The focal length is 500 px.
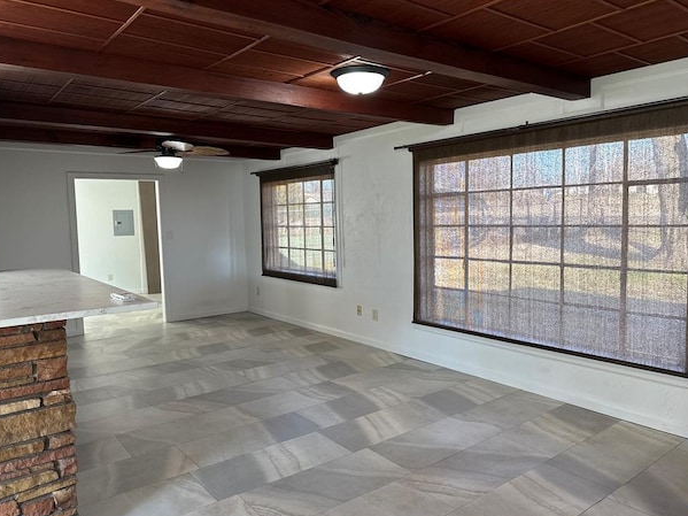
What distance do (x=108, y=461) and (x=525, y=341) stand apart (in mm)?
2952

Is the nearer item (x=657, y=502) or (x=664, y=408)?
(x=657, y=502)

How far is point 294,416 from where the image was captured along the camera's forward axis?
11.4ft

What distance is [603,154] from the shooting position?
331cm

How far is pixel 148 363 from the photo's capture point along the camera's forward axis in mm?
4852

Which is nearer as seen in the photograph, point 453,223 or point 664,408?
point 664,408

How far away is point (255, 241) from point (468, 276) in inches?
147

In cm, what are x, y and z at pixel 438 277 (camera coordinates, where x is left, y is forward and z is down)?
(-84, 451, 17)

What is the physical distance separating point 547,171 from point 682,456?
76.5 inches

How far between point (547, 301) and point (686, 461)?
1273 millimetres

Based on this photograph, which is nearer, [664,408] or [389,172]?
[664,408]

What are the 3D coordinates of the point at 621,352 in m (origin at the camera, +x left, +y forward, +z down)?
(-1.82, 3.32, 0.62)

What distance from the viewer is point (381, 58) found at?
7.91ft

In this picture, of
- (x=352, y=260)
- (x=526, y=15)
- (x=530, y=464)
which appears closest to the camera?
(x=526, y=15)

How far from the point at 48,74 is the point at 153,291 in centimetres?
718

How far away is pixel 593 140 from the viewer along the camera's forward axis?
3.36 metres

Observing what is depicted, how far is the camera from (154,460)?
2870 mm

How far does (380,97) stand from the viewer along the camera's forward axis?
3.78 meters

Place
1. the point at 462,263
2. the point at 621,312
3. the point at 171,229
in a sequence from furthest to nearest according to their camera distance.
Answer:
1. the point at 171,229
2. the point at 462,263
3. the point at 621,312

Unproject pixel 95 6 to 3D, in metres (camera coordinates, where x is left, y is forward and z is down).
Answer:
(1.03, 2.07, -1.04)

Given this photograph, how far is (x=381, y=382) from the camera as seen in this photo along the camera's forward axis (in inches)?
164

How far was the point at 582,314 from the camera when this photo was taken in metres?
3.51

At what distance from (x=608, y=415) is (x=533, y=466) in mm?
971
